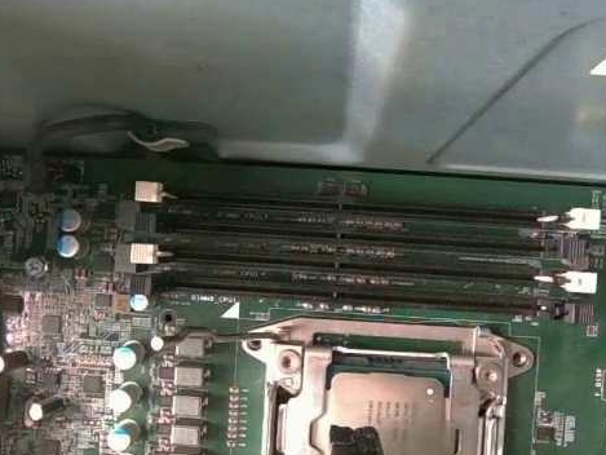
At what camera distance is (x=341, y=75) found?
0.337ft

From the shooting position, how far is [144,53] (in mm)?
103

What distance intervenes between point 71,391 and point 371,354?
10.9 cm

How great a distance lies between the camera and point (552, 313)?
0.544 ft

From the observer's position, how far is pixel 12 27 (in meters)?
0.09

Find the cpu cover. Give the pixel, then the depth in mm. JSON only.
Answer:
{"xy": [295, 387], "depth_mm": 177}

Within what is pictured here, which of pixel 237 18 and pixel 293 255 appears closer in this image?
pixel 237 18

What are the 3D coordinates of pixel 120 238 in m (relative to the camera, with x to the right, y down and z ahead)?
(-0.065, 0.004, 0.186)

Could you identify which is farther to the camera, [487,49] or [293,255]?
[293,255]

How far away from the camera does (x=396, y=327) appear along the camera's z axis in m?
0.18

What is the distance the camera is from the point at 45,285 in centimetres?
18.8

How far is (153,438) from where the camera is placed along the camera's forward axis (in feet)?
0.60

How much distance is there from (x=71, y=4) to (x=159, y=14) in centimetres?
1.4

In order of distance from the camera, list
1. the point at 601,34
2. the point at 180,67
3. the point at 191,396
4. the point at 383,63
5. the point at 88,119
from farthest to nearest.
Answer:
1. the point at 191,396
2. the point at 88,119
3. the point at 180,67
4. the point at 383,63
5. the point at 601,34

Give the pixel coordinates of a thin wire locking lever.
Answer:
(211, 335)

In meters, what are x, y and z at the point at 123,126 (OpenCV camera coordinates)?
(-0.052, -0.029, 0.150)

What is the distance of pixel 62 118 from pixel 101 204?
0.04m

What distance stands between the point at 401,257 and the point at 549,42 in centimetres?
11.2

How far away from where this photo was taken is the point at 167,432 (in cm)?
18.1
